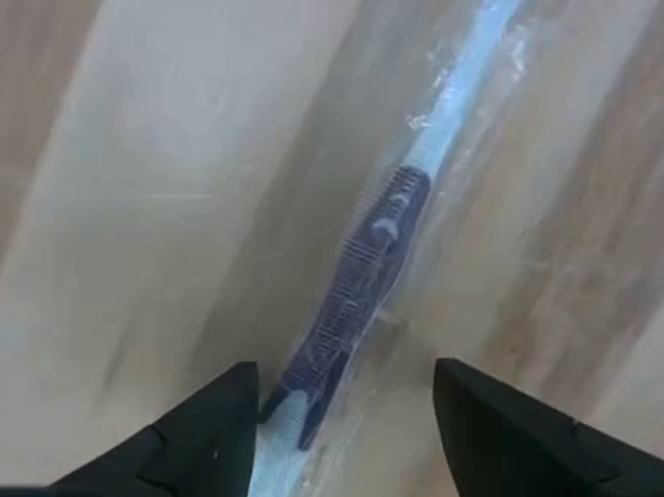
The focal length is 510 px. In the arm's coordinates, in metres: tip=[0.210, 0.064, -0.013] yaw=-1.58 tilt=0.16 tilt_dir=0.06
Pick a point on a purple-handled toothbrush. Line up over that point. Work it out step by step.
Purple-handled toothbrush: pixel (357, 296)
Spot straight below the gripper: (351, 367)
Offset right in the image ~ 0.001 m
Offset up in the image ~ 0.017 m
Image right, in the arm's axes = (cos(yaw), sin(yaw)) = (cos(-1.58), sin(-1.58)) = (-0.009, -1.000)
Image up, in the arm's axes = (-sin(yaw), cos(yaw)) = (1.000, -0.009)
Move = offset right * image right + offset up * image up = 0.001 * (-0.009, -1.000) + 0.017 * (1.000, -0.009) = (0.017, -0.001) m
Goal = tip + move = (0.210, 0.064) + (0.017, -0.001) = (0.227, 0.063) m
Distance to move = sqrt(0.017**2 + (-0.001)**2) = 0.017 m
Lined up already (within 0.02 m)? 0.017 < 0.02, so yes
